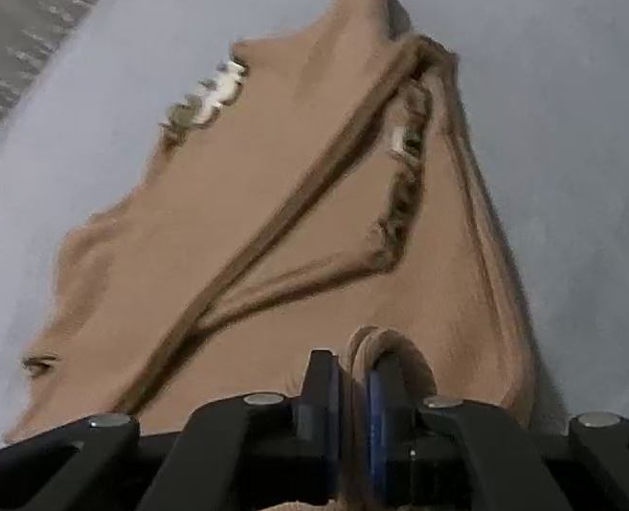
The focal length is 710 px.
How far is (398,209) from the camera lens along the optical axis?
285 mm

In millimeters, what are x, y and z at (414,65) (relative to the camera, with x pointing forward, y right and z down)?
(321, 46, -88)

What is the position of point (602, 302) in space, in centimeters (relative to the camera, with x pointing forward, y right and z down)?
(19.5, 8.3, 1.5)

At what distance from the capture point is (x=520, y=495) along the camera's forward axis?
0.239 feet

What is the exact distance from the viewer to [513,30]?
0.30 metres

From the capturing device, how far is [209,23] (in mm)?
692

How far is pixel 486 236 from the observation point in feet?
0.78

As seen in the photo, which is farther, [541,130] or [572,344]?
[541,130]

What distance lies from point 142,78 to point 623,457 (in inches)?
30.33

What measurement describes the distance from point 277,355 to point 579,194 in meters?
0.14

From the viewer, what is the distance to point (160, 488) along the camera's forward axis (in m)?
0.07

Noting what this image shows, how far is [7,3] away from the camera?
2.49m

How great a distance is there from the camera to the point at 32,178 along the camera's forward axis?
1.01 m

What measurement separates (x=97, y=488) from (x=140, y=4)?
1.14 meters

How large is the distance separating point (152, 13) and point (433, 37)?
28.07 inches

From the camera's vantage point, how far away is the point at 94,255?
0.52 m

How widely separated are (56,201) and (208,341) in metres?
0.51

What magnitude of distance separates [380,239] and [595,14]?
0.13m

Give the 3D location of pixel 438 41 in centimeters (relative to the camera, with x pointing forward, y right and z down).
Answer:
(33.9, 6.1, -10.6)
